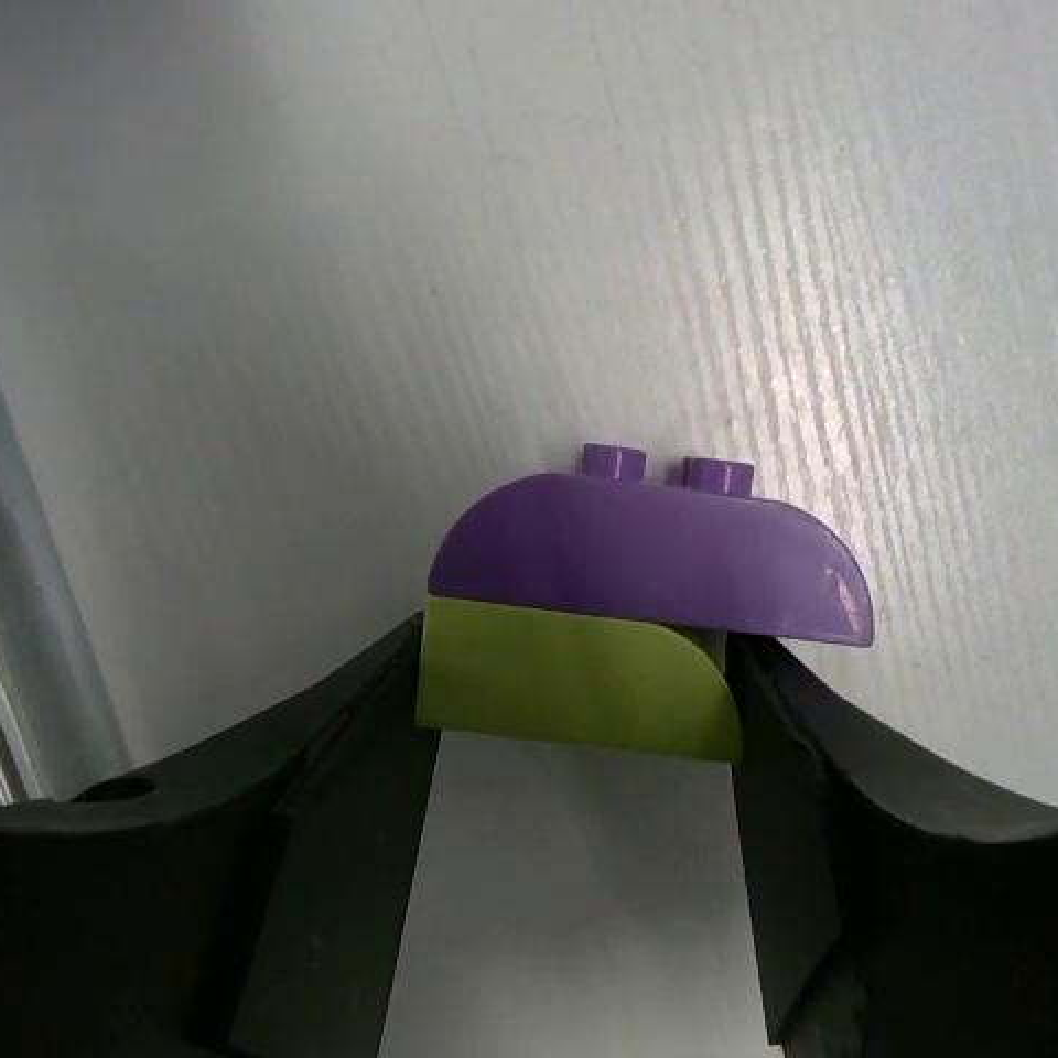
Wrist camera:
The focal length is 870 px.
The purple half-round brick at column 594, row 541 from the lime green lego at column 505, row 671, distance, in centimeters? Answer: roughly 2.2 centimeters
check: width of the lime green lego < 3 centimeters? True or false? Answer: True
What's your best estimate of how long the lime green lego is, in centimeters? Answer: 4.4 centimeters end to end.
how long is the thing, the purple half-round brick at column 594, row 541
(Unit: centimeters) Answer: Best guess, 5.5 centimeters.
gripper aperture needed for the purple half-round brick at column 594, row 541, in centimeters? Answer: Looks like 1.9 centimeters.
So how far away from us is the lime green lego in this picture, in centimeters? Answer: I'd estimate 12.1 centimeters.
